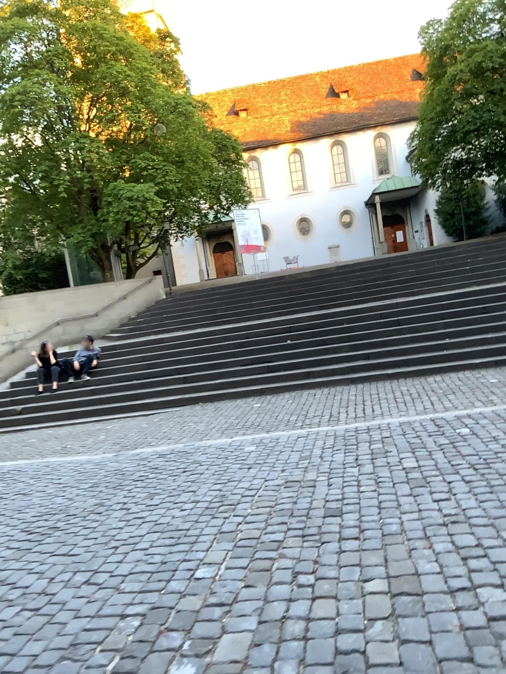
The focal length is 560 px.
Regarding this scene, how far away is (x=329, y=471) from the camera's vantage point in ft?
15.7

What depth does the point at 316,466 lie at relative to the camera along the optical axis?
197 inches

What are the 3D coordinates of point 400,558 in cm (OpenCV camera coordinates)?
(78, 120, 296)

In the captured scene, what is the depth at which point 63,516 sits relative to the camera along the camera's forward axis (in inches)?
185

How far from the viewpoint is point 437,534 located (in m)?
3.18

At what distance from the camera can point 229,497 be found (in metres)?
4.47

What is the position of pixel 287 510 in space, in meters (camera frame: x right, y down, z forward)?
(0.25, 1.27, 3.96)

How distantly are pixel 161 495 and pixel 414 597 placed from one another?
8.99 ft

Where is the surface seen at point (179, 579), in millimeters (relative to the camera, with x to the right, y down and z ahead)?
(-402, 1385, 3125)

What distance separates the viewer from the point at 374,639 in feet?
7.49

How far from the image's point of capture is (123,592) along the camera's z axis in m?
3.07

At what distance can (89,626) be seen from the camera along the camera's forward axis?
2.77 m

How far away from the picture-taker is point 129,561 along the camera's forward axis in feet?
11.5

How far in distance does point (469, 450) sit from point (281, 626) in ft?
9.30
